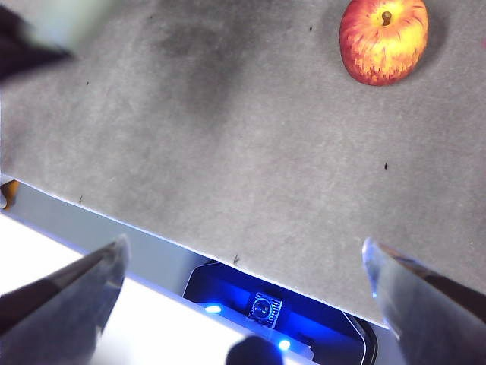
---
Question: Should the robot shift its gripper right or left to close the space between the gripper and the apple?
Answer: right

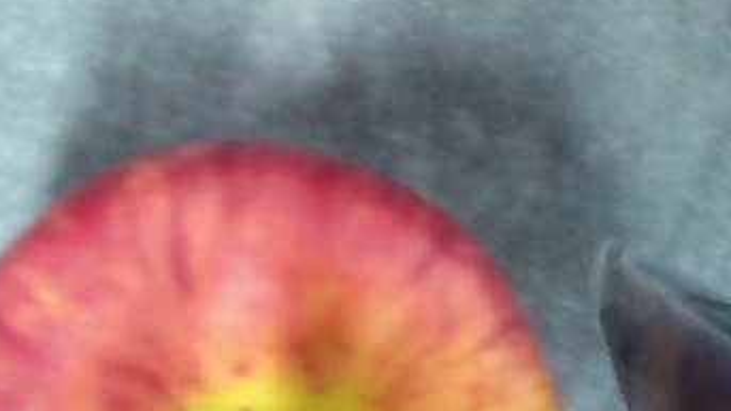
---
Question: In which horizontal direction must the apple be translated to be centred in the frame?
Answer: right

